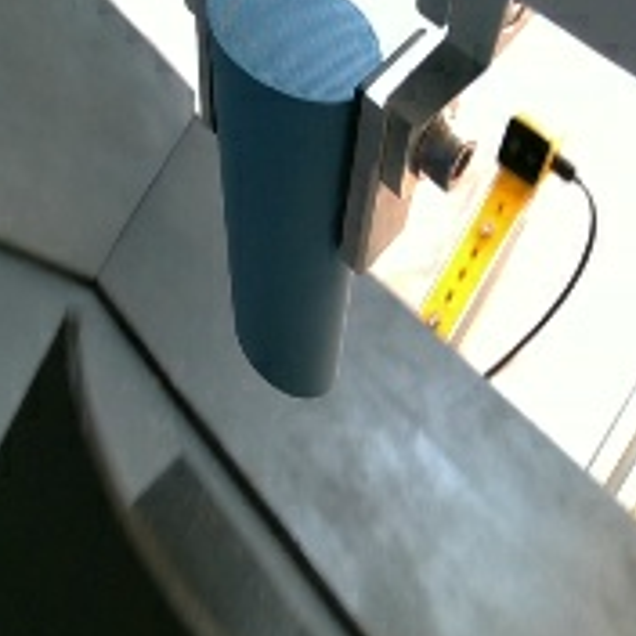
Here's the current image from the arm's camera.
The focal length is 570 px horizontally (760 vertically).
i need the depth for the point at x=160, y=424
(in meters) 0.370 m
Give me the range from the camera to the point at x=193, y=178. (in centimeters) 54.3 cm
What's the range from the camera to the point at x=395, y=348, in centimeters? 47.2 cm
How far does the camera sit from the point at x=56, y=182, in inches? 16.3 in
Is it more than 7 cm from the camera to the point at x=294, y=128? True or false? True
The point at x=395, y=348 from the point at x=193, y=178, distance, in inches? 9.1 in
